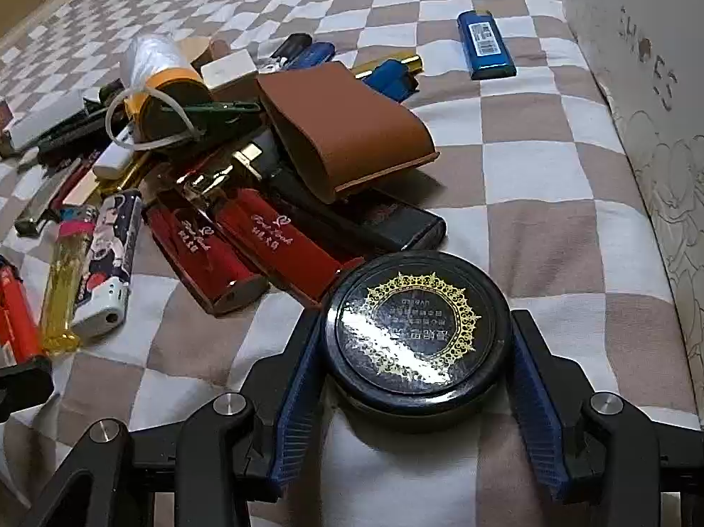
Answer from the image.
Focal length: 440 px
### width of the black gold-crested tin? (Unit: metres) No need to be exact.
~0.05 m

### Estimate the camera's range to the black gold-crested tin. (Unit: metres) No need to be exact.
~0.10 m

